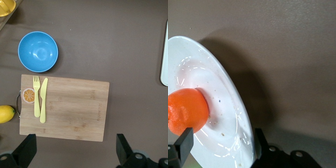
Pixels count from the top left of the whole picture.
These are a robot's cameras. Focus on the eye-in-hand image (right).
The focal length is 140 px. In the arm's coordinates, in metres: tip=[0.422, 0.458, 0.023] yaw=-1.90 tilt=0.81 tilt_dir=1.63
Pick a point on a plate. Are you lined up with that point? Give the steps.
Plate: pixel (226, 95)
Where the gripper would land if lowered straight down: (237, 124)
Offset right in the image: about -0.022 m
Offset up in the image: about 0.036 m
Image right, in the arm's axes = (cos(yaw), sin(yaw)) = (cos(-1.90), sin(-1.90)) = (-0.323, -0.946)
Image up, in the arm's axes = (-sin(yaw), cos(yaw)) = (0.946, -0.323)
Move = offset right * image right + offset up * image up = -0.022 * (-0.323, -0.946) + 0.036 * (0.946, -0.323) = (0.041, 0.009) m
Goal = tip + move = (0.422, 0.458) + (0.041, 0.009) = (0.463, 0.467) m
Length of the move = sqrt(0.041^2 + 0.009^2) = 0.042 m
Lined up (within 0.02 m)? 0.042 >= 0.02, so no
